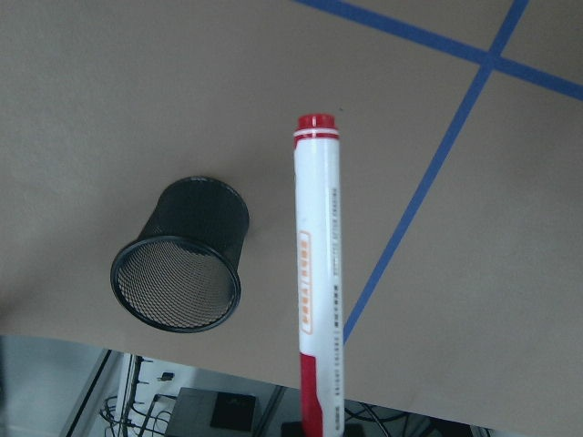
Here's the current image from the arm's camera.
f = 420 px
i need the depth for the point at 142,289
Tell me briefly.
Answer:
Approximately 0.33 meters.
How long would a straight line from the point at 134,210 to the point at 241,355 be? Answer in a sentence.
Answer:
It's about 0.21 meters.
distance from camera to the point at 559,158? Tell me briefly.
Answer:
0.35 meters, roughly.
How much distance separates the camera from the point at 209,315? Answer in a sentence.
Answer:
The depth is 0.33 meters.
